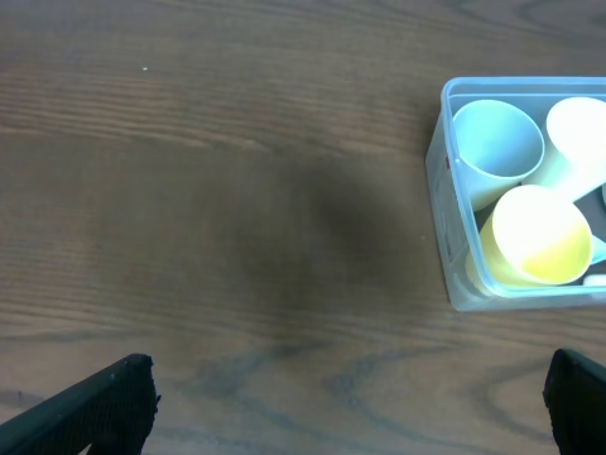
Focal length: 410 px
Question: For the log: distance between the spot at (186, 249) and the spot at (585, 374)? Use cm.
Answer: approximately 33.6 centimeters

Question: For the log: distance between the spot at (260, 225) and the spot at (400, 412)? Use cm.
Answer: approximately 19.8 centimeters

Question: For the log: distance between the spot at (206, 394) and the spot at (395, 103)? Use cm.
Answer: approximately 33.8 centimeters

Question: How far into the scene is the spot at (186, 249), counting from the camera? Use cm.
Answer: approximately 37.2 centimeters

